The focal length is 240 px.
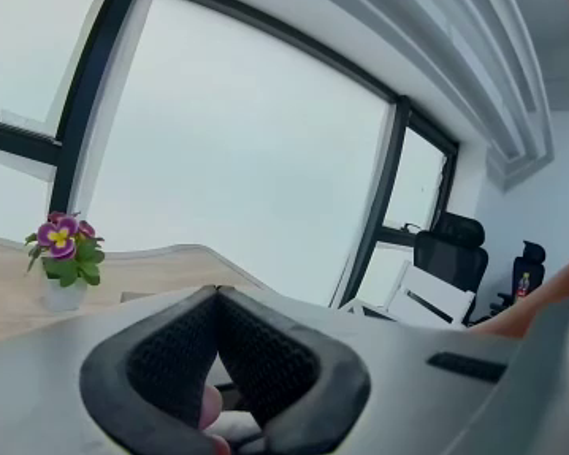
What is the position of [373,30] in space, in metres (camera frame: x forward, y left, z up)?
(0.840, -0.444, 0.801)

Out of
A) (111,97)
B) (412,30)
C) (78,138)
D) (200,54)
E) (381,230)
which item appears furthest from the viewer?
(381,230)

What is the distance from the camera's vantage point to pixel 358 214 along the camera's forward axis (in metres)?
1.552

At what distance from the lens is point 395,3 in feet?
2.781

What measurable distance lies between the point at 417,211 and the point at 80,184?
218.3 cm

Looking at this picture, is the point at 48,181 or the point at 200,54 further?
the point at 200,54

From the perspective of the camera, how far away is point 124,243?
89.8 centimetres

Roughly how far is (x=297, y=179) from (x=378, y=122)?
0.683m

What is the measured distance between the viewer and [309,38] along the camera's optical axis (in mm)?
984

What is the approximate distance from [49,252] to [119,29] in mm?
882

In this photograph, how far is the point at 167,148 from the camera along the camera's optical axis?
86.1 centimetres

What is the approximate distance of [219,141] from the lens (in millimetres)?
966

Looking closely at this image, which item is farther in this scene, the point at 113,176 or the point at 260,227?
the point at 260,227

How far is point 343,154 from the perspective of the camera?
134.3 centimetres

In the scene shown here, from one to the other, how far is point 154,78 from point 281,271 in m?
1.166

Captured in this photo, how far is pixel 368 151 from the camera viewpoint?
144.2 centimetres

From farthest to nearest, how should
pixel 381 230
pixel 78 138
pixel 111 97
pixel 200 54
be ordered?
pixel 381 230, pixel 200 54, pixel 111 97, pixel 78 138

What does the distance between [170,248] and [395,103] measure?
155.7 centimetres

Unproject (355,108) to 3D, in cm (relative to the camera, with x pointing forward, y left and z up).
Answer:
(130.3, -44.1, 65.6)

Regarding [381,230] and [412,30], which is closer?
[412,30]

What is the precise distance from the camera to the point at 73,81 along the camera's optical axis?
0.531 meters

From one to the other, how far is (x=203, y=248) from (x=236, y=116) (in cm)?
60.3

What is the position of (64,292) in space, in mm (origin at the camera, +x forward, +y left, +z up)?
(240, 286, -108)
